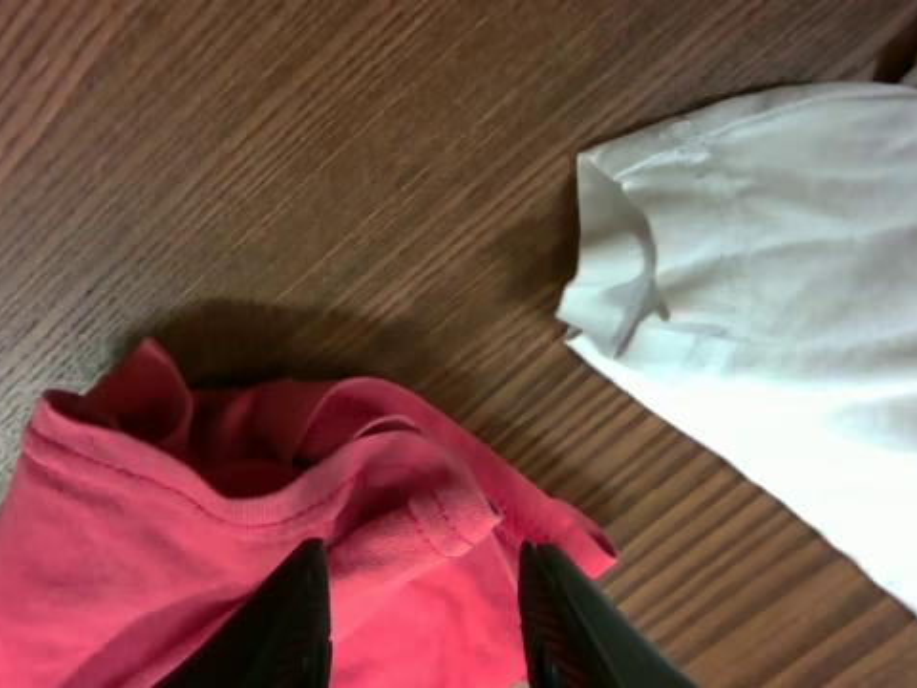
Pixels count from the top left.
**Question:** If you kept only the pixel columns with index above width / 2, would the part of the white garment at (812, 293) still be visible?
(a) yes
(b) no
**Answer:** (a) yes

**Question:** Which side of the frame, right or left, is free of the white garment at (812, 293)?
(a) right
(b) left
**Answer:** (b) left

